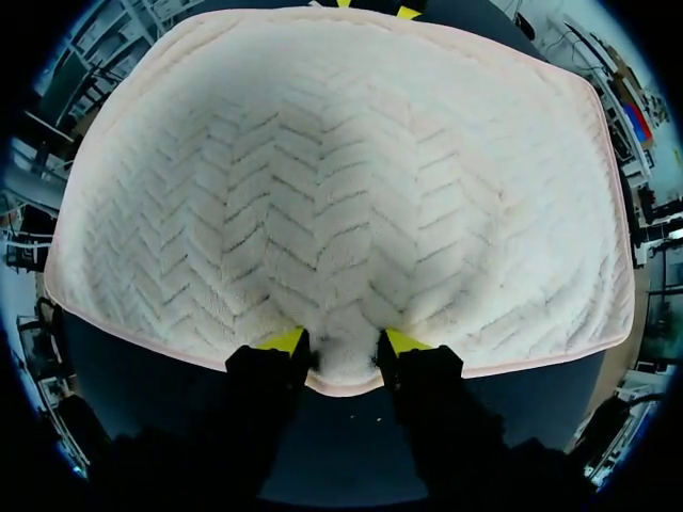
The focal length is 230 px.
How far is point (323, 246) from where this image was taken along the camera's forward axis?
106 millimetres

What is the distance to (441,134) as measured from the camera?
115mm

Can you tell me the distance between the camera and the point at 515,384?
98 mm

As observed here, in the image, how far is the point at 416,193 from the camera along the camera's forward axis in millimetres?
110

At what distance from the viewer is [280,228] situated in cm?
10.8

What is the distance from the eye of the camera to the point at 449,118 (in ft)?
0.384

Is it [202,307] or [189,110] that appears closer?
[202,307]

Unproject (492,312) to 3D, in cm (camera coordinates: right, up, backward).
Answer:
(7.9, -3.2, -10.1)

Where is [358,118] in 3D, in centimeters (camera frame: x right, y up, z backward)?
(0.7, 8.1, -11.7)

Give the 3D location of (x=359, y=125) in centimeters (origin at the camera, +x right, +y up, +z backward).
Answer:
(0.7, 7.5, -11.6)

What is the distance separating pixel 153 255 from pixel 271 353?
4.26 inches

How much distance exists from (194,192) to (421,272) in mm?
138

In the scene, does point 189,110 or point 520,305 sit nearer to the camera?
point 520,305

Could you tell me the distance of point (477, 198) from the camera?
11.0 cm

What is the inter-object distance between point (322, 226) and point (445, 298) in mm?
70

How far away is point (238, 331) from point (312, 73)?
0.177 m

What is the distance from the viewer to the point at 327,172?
11.2 cm

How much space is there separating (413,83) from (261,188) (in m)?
0.128

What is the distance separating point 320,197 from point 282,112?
0.228 feet

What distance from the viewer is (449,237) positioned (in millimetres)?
107
